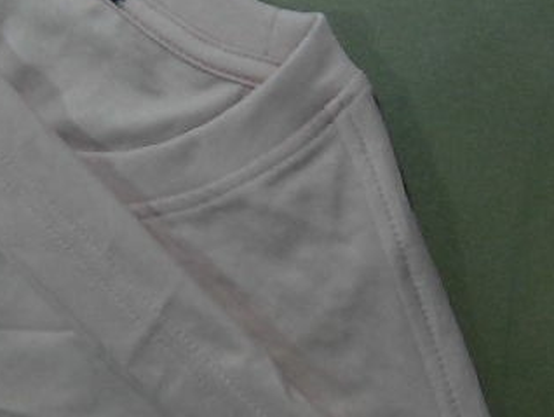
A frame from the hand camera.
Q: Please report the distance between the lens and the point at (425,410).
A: About 21.7 centimeters
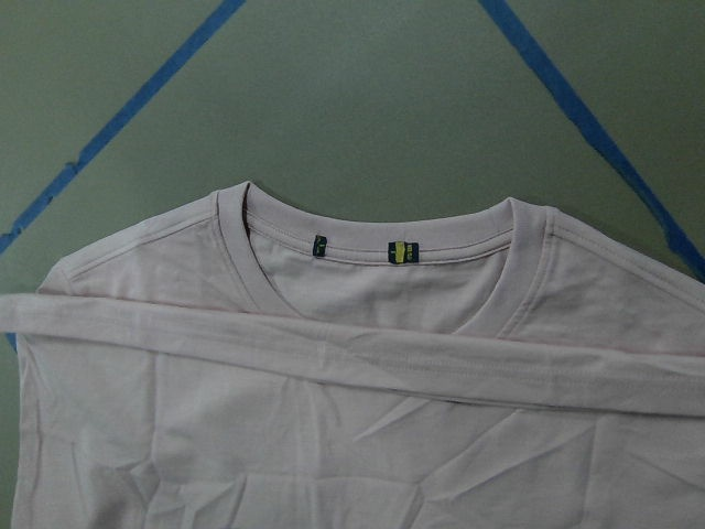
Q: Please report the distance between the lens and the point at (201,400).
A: About 33.6 centimeters
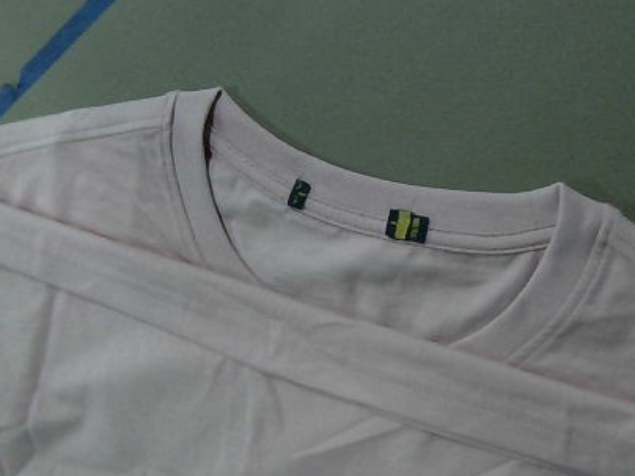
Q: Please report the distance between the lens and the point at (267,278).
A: About 33.0 centimeters
